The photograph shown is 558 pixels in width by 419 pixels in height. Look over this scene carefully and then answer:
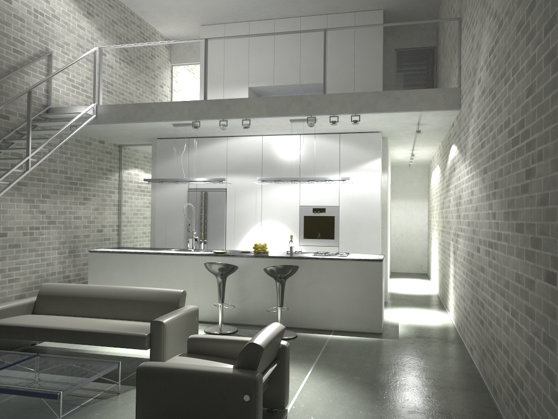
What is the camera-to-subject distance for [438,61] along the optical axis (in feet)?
33.2

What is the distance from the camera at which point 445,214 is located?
8.49 metres

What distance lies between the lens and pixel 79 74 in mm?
8851

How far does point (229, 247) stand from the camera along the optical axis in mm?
8848

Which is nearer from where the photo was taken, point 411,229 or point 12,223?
point 12,223

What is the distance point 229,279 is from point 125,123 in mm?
3083

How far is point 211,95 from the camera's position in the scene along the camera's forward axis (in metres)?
11.3

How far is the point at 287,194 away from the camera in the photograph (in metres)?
8.60

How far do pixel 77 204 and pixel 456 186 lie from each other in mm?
6519

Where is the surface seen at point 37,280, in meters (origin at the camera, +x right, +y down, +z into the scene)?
(-3.93, 1.15, 7.87)

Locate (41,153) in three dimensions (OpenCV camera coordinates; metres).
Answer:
(-3.90, -0.93, 7.94)

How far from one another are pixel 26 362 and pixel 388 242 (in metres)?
7.36

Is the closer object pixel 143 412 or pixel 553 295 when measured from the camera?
pixel 553 295

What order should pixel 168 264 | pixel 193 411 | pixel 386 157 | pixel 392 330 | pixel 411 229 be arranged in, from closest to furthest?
pixel 193 411
pixel 392 330
pixel 168 264
pixel 386 157
pixel 411 229

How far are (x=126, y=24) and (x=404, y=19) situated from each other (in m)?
6.13

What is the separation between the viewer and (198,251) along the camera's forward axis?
25.6 feet

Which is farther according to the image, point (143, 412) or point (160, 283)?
point (160, 283)

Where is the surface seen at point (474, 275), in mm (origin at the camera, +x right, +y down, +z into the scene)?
(2125, 714, 5257)

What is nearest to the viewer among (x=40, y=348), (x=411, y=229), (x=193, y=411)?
(x=193, y=411)

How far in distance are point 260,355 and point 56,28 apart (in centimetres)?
750

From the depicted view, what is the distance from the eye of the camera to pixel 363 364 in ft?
16.5

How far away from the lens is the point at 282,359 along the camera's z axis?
374 centimetres

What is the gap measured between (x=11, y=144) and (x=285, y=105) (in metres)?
4.16
